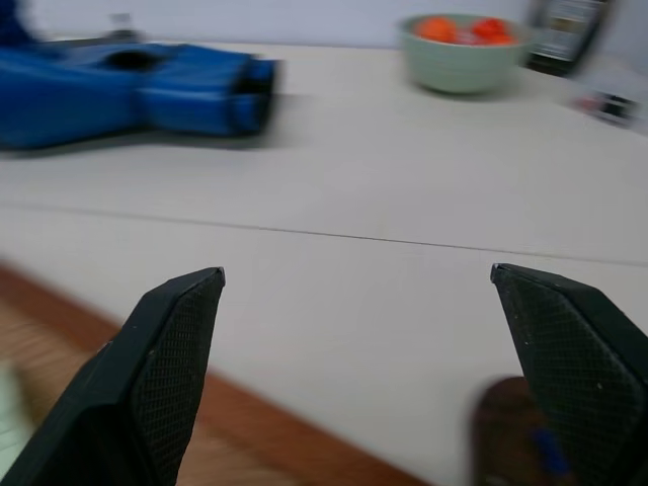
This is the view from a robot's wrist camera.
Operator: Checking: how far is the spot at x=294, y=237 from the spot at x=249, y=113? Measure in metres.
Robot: 0.133 m
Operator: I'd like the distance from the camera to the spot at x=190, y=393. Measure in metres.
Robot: 0.079 m
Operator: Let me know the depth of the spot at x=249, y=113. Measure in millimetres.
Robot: 322 mm
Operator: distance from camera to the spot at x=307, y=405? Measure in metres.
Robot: 0.161 m
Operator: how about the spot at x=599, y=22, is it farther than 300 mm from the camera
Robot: yes
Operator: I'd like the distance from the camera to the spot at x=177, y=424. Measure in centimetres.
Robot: 7.2 cm
